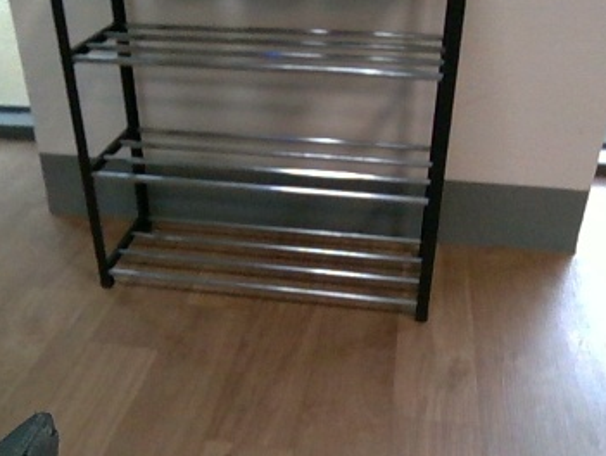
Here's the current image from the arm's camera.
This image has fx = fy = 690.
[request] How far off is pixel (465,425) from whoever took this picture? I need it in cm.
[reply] 81.4 cm
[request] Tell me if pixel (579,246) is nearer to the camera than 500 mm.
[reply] No
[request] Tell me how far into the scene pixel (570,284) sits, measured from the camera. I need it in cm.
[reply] 108.5 cm
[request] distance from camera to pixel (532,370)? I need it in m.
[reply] 0.900 m
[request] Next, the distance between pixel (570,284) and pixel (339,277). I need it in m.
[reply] 0.364 m
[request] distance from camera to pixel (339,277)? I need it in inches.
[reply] 42.7 in
